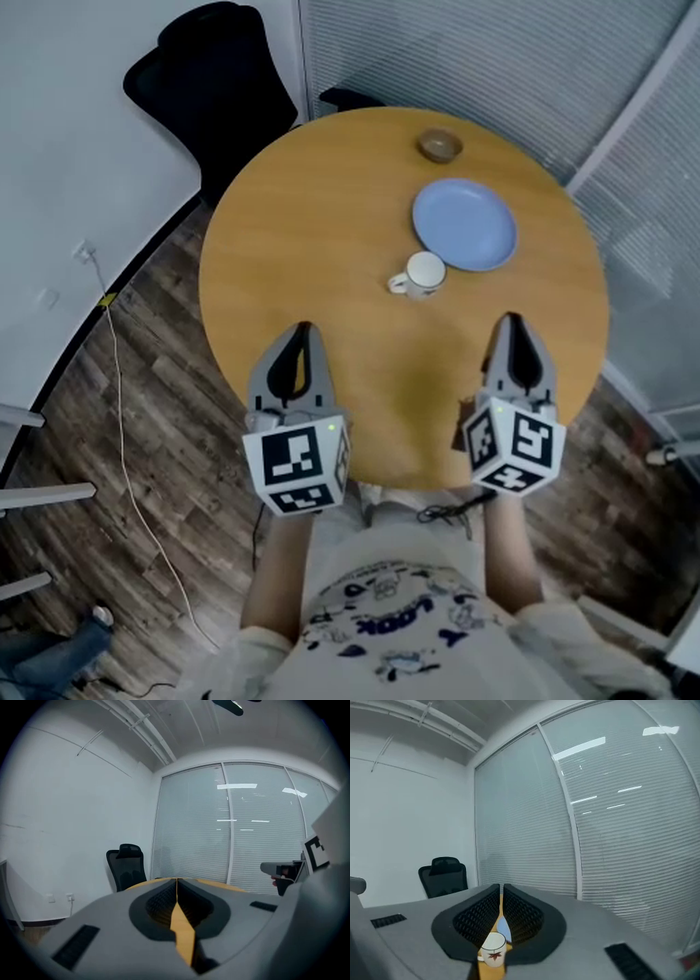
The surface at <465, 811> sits 1.451 m from the camera.
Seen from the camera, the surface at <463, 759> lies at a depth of 1.467 m.
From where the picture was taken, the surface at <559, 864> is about 0.797 m away.
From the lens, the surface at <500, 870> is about 1.074 m away.
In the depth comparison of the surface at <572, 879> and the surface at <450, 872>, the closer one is the surface at <572, 879>.
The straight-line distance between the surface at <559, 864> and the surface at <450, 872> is 1.050 m.
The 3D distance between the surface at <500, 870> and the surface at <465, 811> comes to 1.069 m.
